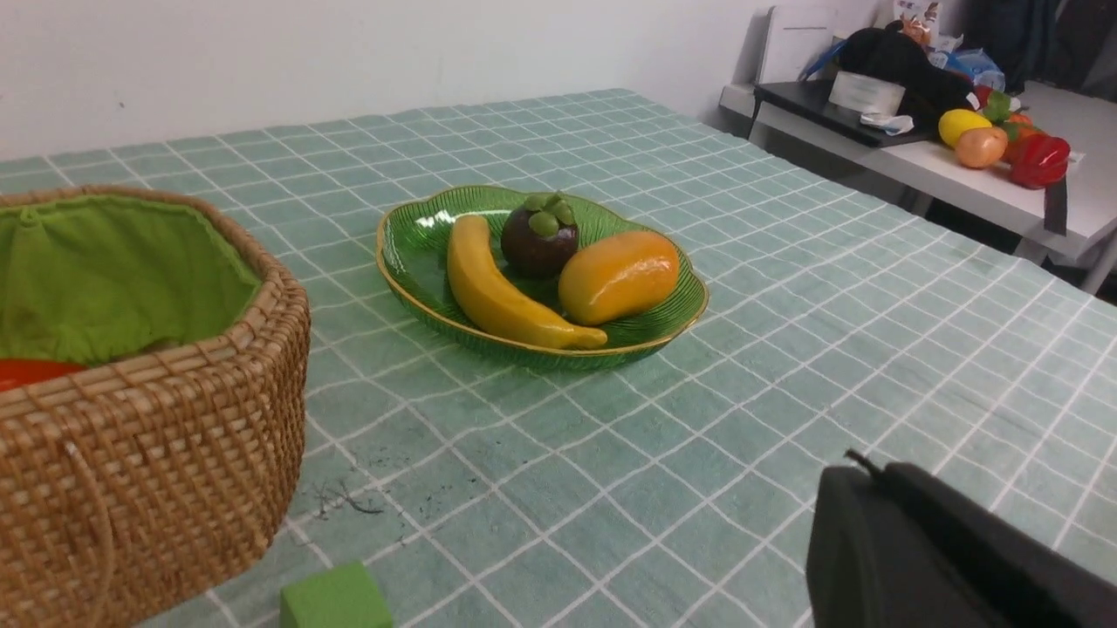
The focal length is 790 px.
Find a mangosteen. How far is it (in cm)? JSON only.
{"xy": [541, 228], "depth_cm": 61.9}
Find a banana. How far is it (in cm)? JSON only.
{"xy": [517, 319], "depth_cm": 54.3}
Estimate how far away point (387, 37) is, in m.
0.910
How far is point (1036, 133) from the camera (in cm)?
133.3
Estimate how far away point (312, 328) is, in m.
0.550
